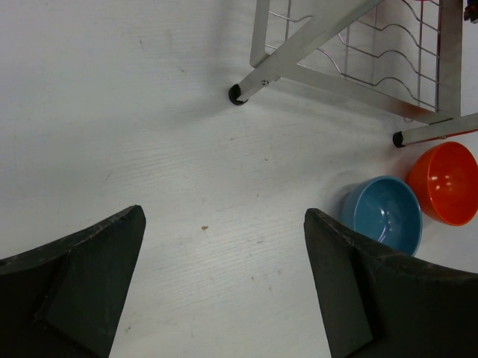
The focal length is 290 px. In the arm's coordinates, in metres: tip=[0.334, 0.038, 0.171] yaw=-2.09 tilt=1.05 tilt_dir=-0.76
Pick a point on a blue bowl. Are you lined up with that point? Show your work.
Blue bowl: at (381, 210)
Where the gripper would land, going straight down: (168, 214)
Offset right in the picture ≈ 0.283 m
Offset up in the picture ≈ 0.006 m
Picture right, in the arm's axes = (cos(yaw), sin(yaw)) = (cos(-2.09), sin(-2.09)) = (-0.496, -0.868)
Picture up, in the arm's axes = (-sin(yaw), cos(yaw)) = (0.868, -0.496)
Move = offset right * picture right + offset up * picture up = 0.283 * (-0.496, -0.868) + 0.006 * (0.868, -0.496) = (-0.135, -0.249) m
Goal = tip + move = (0.334, 0.038) + (-0.135, -0.249) = (0.199, -0.211) m
Length of the move = sqrt((-0.135)^2 + (-0.249)^2) = 0.283 m
Lined up (within 0.02 m)? 0.283 >= 0.02, so no
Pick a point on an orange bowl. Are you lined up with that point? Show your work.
Orange bowl: at (442, 178)
Where the gripper would land, going straight down: (168, 214)
Offset right in the picture ≈ 0.387 m
Offset up in the picture ≈ 0.054 m
Picture right, in the arm's axes = (cos(yaw), sin(yaw)) = (cos(-2.09), sin(-2.09)) = (-0.496, -0.868)
Picture up, in the arm's axes = (-sin(yaw), cos(yaw)) = (0.868, -0.496)
Move = offset right * picture right + offset up * picture up = 0.387 * (-0.496, -0.868) + 0.054 * (0.868, -0.496) = (-0.145, -0.363) m
Goal = tip + move = (0.334, 0.038) + (-0.145, -0.363) = (0.189, -0.325) m
Length of the move = sqrt((-0.145)^2 + (-0.363)^2) = 0.391 m
Lined up (within 0.02 m)? 0.391 >= 0.02, so no
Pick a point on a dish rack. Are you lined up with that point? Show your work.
Dish rack: at (317, 60)
Where the gripper would land, going straight down: (168, 214)
Offset right in the picture ≈ 0.183 m
Offset up in the picture ≈ 0.199 m
Picture right, in the arm's axes = (cos(yaw), sin(yaw)) = (cos(-2.09), sin(-2.09)) = (-0.496, -0.868)
Picture up, in the arm's axes = (-sin(yaw), cos(yaw)) = (0.868, -0.496)
Move = offset right * picture right + offset up * picture up = 0.183 * (-0.496, -0.868) + 0.199 * (0.868, -0.496) = (0.082, -0.258) m
Goal = tip + move = (0.334, 0.038) + (0.082, -0.258) = (0.416, -0.220) m
Length of the move = sqrt(0.082^2 + (-0.258)^2) = 0.271 m
Lined up (within 0.02 m)? 0.271 >= 0.02, so no
